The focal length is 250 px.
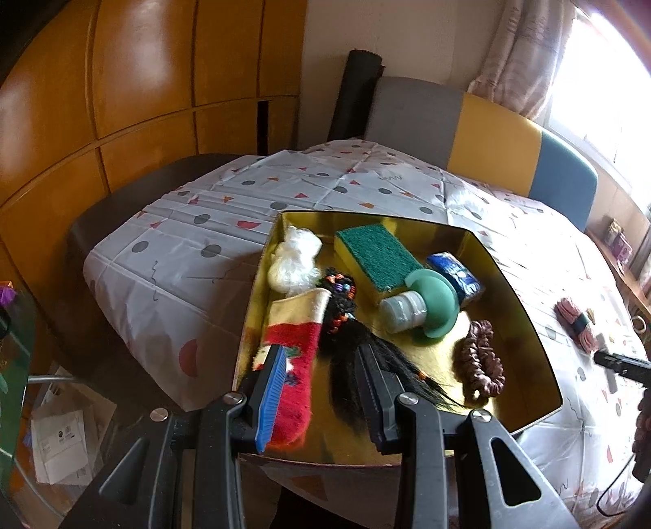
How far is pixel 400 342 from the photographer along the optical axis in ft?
0.761

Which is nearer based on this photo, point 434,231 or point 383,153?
point 434,231

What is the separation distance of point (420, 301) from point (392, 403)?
6.51 inches

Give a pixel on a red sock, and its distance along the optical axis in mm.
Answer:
(294, 378), 166 mm

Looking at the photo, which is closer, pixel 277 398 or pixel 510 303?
pixel 277 398

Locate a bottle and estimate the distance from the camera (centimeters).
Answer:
[423, 307], 22.1 centimeters

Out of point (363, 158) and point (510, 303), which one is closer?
point (510, 303)

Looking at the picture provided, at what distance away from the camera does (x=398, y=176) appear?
0.563m

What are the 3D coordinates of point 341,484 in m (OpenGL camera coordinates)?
(0.016, -0.154, -0.146)

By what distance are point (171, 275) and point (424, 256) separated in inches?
13.42

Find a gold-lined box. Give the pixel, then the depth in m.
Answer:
(525,325), 0.197 m

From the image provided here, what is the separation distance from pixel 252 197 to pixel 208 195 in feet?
0.316

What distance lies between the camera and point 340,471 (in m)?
0.152

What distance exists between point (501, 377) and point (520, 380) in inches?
1.65

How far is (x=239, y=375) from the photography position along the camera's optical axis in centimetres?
15.1

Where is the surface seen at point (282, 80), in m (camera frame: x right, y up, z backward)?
(-0.195, 1.056, -0.970)

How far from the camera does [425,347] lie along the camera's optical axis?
0.748 feet

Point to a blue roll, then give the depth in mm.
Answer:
(455, 274), 265 mm

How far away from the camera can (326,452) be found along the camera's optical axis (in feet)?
0.515

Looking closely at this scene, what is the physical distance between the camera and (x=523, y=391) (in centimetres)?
18.0

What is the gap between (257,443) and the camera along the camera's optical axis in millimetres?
63
